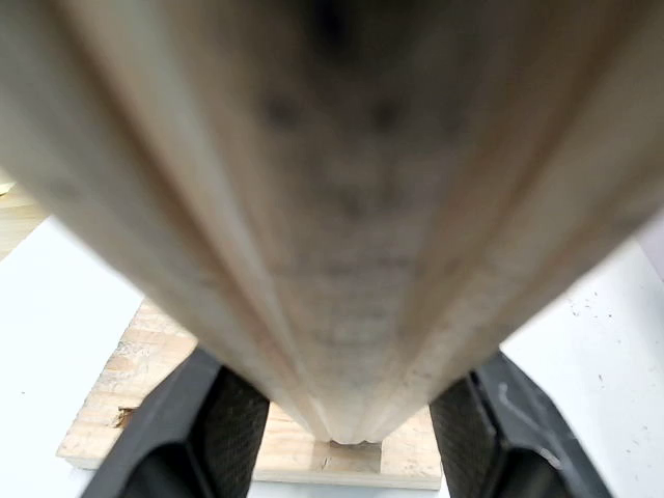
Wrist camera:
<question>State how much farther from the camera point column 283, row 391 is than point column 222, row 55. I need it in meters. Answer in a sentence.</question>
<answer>How much farther point column 283, row 391 is than point column 222, row 55 from the camera: 0.042 m.</answer>
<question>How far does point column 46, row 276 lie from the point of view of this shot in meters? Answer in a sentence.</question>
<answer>The z-distance from the camera to point column 46, row 276 is 0.297 m.</answer>
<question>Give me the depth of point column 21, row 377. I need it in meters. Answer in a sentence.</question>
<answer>The estimated depth of point column 21, row 377 from the camera is 0.232 m.</answer>
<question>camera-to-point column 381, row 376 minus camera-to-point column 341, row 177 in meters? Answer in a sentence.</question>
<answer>Taking point column 341, row 177 as the reference, point column 381, row 376 is farther away by 0.030 m.</answer>
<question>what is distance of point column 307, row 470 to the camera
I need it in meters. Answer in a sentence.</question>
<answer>As far as I can tell, point column 307, row 470 is 0.147 m from the camera.</answer>
